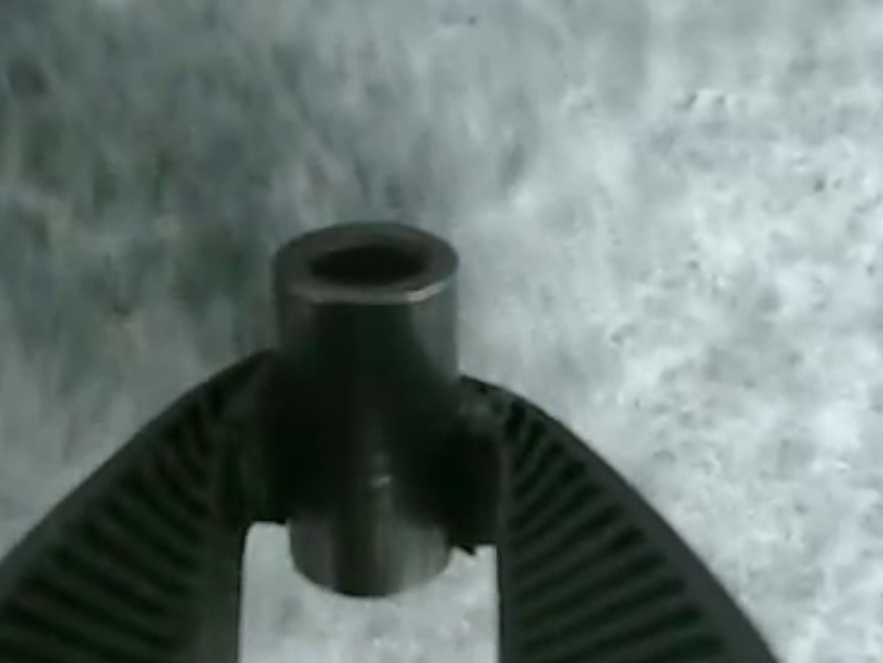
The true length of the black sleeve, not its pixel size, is 0.04 meters.
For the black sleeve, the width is 0.02 meters.
